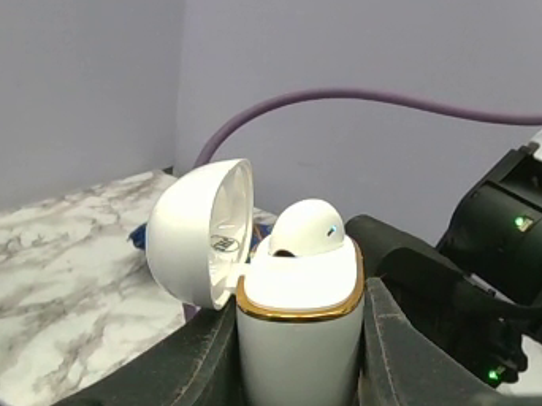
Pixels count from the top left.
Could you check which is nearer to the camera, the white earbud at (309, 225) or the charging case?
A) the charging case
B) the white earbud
A)
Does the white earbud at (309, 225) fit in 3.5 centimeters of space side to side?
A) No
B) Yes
B)
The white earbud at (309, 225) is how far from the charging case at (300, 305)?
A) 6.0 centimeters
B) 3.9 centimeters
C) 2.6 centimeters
C)
